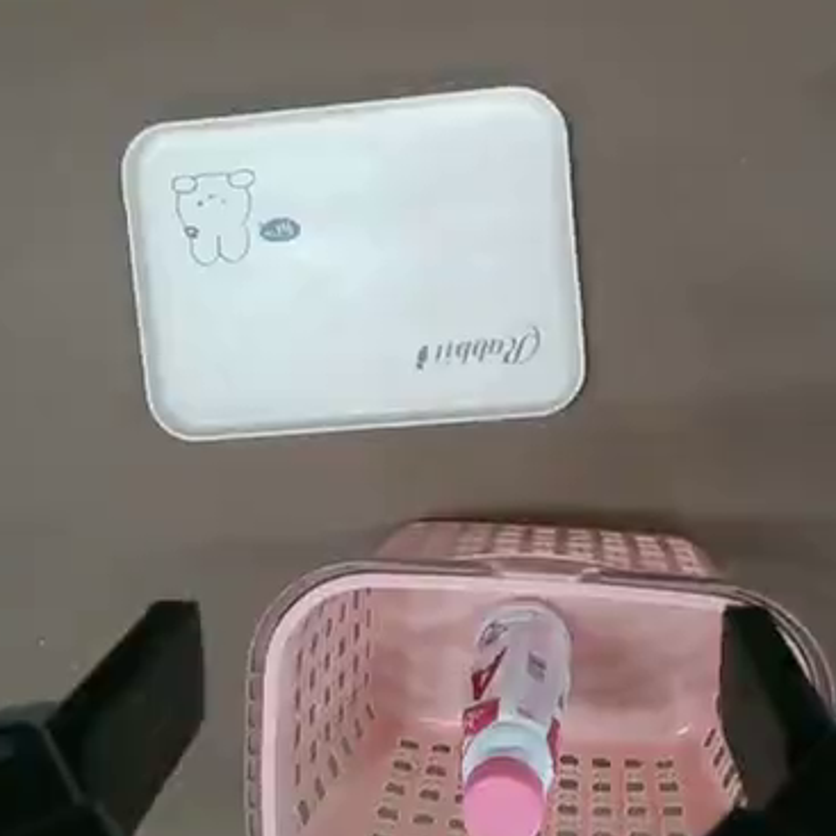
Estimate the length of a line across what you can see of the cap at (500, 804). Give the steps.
Actual size ≈ 3.8 cm
Endpoints: (463, 804), (543, 804)
Apparent size = 543 - 463 = 80 px
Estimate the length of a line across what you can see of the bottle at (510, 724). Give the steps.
Actual size ≈ 5.2 cm
Endpoints: (462, 717), (559, 733)
Apparent size = √((559 - 462)² + (733 - 717)²) = 98 px
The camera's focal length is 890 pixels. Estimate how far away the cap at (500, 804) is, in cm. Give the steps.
Distance = focal length · actual size / apparent size = 890 · 3.8 / 80 = 42.3 cm
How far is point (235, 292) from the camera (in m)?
0.62
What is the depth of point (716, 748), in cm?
57.8
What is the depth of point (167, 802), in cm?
65.0
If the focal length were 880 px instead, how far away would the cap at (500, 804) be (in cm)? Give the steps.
Distance = focal length · actual size / apparent size = 880 · 3.8 / 80 = 41.8 cm
